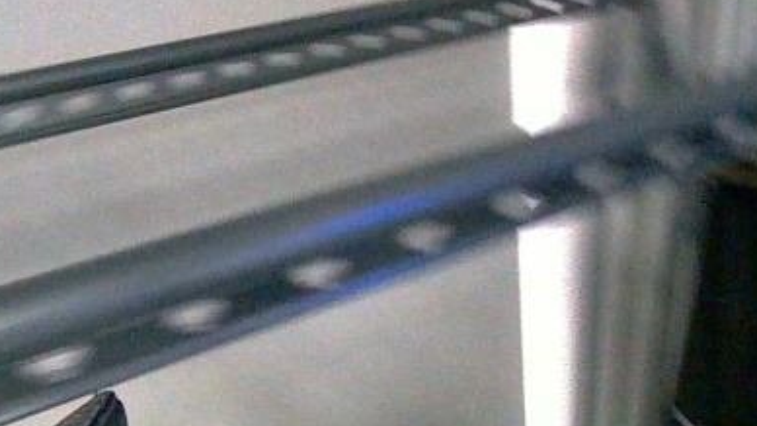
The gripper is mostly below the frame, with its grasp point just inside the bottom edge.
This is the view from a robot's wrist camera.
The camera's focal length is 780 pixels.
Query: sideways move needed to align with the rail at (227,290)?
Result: 6.6 cm left.
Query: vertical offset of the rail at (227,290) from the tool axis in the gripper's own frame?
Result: 9.8 cm down.
